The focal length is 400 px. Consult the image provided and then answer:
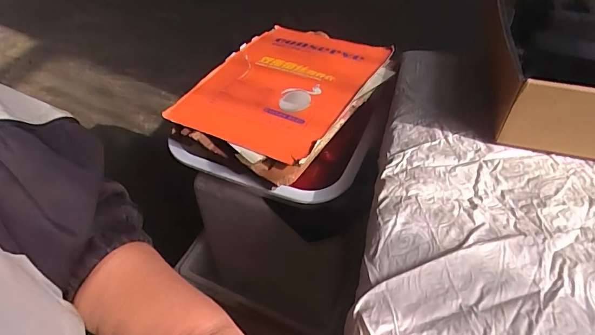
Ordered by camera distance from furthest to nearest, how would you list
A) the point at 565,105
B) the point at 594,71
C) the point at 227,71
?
1. the point at 227,71
2. the point at 594,71
3. the point at 565,105

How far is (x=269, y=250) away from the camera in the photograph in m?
0.639

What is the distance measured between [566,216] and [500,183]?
69 mm

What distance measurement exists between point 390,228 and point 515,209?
0.134 meters

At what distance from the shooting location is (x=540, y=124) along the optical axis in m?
0.449

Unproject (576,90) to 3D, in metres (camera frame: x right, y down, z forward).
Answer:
(0.289, -0.080, 0.412)

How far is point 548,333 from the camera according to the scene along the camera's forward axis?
324mm

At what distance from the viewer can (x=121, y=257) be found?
0.916ft

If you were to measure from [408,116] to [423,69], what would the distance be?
11.3 cm

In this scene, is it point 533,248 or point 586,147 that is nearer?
point 533,248

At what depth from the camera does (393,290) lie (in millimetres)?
359

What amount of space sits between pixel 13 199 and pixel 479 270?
0.365m

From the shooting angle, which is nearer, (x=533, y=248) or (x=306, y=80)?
(x=533, y=248)

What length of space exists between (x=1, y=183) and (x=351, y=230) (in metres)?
0.433

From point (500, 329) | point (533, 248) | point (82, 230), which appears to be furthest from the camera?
point (533, 248)

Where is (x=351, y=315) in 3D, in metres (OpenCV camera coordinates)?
(0.049, 0.134, 0.361)

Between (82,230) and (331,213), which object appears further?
(331,213)

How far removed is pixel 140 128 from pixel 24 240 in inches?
48.18

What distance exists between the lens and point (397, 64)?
65.2cm

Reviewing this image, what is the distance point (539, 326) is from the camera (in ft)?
1.077

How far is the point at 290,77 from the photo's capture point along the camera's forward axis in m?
0.645

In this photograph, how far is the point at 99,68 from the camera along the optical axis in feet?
5.112

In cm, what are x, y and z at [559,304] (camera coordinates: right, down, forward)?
(22.7, 11.9, 34.5)
